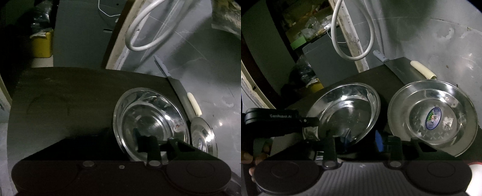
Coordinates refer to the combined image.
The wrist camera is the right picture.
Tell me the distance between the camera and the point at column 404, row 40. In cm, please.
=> About 26.9 centimeters
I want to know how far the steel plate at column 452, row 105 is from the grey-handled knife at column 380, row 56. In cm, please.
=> About 26.9 centimeters
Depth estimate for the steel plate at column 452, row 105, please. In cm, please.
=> About 14.6 centimeters
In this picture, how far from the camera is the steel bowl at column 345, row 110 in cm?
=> About 21.8 centimeters
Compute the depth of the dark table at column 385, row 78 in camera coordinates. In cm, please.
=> About 27.1 centimeters
